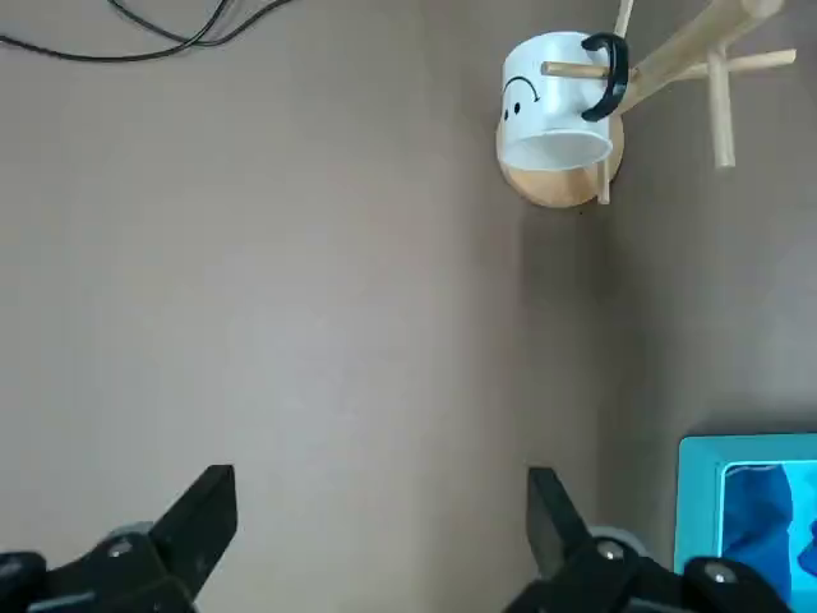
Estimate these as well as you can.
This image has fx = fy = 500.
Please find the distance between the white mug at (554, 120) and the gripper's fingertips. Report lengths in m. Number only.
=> 0.325
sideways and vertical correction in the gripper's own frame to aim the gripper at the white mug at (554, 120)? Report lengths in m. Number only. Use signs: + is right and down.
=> 0.115, -0.170
